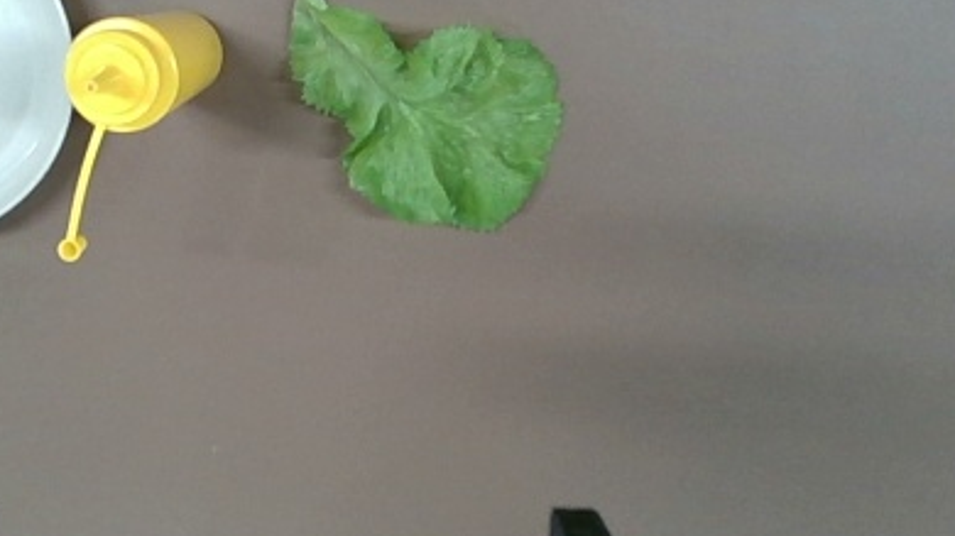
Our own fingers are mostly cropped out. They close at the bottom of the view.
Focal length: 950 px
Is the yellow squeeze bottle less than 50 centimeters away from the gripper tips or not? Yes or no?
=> yes
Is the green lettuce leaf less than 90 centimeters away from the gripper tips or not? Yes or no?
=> yes
